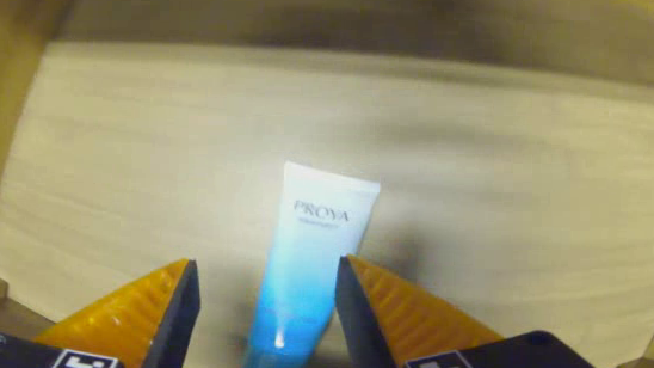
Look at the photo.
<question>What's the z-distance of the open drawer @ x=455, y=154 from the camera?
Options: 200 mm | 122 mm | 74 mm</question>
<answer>200 mm</answer>
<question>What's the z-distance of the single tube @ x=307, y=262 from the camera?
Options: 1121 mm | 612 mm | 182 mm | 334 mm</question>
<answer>182 mm</answer>
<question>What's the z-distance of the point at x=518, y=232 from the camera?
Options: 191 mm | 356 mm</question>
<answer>191 mm</answer>
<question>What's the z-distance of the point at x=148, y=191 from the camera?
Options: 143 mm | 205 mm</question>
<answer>205 mm</answer>
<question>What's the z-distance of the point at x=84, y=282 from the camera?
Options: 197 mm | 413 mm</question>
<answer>197 mm</answer>
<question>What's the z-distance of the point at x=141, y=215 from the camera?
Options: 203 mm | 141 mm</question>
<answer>203 mm</answer>
